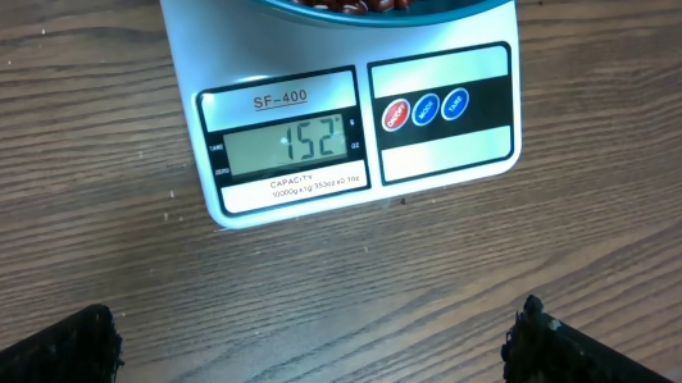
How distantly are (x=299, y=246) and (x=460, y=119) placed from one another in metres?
0.10

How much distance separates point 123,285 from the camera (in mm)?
192

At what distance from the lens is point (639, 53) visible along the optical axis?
0.756 feet

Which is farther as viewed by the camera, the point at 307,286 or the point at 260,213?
the point at 307,286

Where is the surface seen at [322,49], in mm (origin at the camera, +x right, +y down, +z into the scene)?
(-8, -60, 175)

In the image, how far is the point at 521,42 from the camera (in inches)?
8.49

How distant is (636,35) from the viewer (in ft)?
0.75

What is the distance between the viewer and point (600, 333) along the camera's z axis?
0.25 metres

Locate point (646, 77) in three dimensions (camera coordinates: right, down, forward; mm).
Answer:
(168, -63, 233)

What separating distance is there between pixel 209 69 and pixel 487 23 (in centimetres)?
12.4

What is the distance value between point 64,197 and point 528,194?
230 mm

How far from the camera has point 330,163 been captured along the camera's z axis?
18.7cm

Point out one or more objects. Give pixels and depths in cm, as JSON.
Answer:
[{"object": "scale", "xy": [186, 54], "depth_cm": 16.3}, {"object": "brown wood-grain table", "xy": [40, 144], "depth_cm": 17.6}, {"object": "display", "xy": [289, 144], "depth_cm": 18.1}]

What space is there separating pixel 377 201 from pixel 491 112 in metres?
0.07

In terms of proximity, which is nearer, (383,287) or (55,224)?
(55,224)

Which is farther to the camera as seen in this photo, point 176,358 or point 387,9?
point 176,358

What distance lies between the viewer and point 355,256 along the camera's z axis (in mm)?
213

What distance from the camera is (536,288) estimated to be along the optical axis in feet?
0.78
